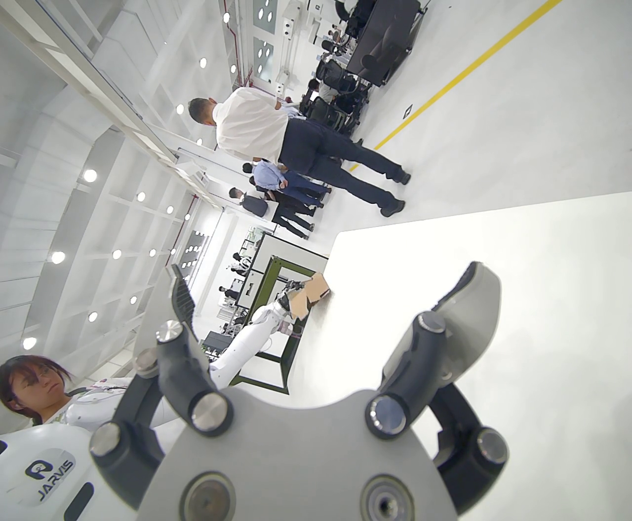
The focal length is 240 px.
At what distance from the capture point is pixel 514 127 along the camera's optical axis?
104.5cm

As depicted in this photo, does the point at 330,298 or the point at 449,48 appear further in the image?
the point at 449,48

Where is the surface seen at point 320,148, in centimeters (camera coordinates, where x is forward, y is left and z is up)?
(156.0, -6.0, 67.7)

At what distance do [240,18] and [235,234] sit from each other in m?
4.811

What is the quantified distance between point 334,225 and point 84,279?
5.218m

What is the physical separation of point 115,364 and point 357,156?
6941 millimetres

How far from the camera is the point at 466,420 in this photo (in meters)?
0.070

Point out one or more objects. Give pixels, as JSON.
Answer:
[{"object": "carton", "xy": [311, 295]}]

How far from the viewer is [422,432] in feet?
0.912

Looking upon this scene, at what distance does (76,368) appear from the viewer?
4555mm

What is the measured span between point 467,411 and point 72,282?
632.3 centimetres

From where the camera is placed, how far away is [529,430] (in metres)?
0.184

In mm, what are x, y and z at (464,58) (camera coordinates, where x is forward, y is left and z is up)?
(1678, -1195, 1475)

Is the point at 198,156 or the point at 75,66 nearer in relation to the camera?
the point at 75,66

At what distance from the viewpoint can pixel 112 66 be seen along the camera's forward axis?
3503 millimetres

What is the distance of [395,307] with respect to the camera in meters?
0.429

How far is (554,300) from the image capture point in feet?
0.670

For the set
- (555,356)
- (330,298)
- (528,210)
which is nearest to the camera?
(555,356)
